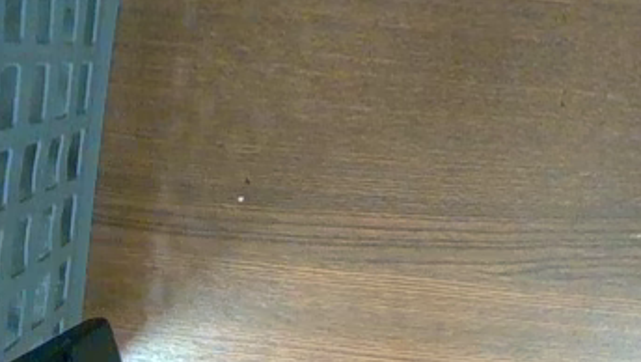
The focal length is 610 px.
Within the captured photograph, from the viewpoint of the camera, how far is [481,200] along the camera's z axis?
0.361m

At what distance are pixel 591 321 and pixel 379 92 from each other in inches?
7.64

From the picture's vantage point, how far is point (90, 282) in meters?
0.419

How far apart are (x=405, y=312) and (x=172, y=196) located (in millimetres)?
162

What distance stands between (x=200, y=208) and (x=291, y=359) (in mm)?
112

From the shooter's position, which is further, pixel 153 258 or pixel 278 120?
pixel 153 258

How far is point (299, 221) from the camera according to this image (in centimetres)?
38.5

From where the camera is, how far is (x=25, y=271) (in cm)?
33.7

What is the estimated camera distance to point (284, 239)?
1.276ft

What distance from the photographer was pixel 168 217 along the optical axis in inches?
15.78

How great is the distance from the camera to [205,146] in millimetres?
388

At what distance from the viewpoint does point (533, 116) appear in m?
0.346

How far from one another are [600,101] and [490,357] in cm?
17.3

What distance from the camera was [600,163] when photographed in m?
0.343

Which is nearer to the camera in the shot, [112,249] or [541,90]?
[541,90]

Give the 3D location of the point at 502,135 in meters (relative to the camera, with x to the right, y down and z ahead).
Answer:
(0.109, -0.027, 0.352)

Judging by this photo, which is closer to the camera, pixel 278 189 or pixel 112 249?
pixel 278 189

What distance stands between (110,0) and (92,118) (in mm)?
70

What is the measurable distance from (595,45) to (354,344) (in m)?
0.236

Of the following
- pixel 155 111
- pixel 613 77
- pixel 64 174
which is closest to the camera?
pixel 613 77

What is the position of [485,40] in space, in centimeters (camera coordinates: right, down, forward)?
(9.7, -8.3, 34.4)

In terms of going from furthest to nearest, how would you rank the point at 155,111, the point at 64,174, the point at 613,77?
the point at 155,111 → the point at 64,174 → the point at 613,77

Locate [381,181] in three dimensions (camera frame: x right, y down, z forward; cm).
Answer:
(3.8, 0.0, 37.1)
